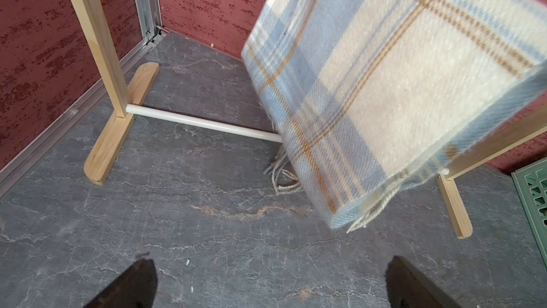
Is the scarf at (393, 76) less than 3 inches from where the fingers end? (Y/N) N.
